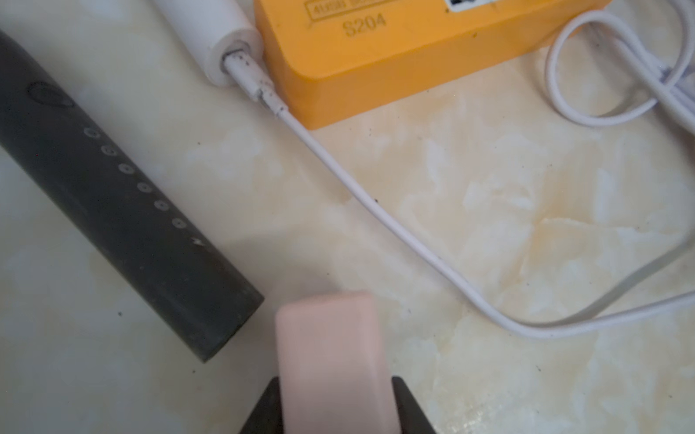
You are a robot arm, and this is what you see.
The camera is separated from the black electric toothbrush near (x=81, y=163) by 0.084 meters.
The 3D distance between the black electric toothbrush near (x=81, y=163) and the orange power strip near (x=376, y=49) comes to 0.095 meters.
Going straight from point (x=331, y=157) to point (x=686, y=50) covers 0.177 meters.
